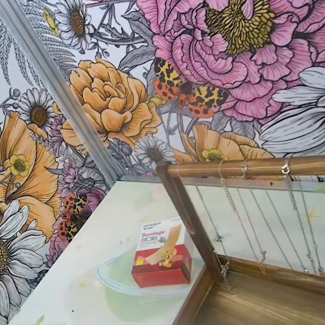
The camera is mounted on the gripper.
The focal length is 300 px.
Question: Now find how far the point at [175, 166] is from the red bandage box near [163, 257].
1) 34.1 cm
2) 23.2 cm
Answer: 2

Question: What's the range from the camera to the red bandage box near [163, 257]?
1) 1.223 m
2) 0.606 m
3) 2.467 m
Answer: 2

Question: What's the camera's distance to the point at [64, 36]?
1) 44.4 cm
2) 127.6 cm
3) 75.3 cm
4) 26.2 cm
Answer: 3

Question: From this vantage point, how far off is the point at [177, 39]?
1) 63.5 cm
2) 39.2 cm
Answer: 1

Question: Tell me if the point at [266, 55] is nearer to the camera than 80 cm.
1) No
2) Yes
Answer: 2

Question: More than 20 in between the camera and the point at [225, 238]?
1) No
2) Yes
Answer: 2

